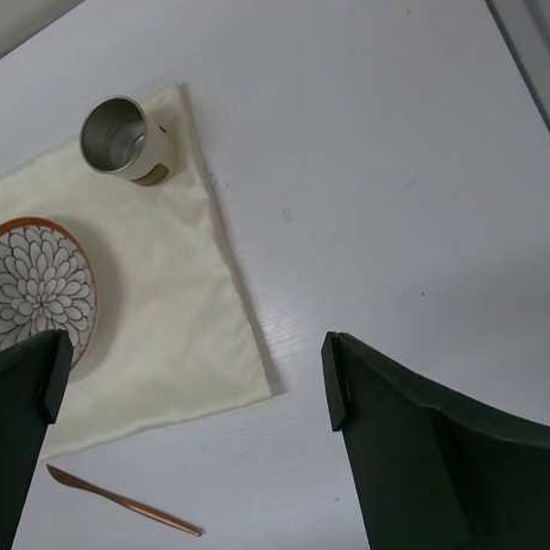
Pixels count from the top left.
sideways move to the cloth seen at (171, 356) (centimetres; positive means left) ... 4.0
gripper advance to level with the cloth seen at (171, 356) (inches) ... 7.2
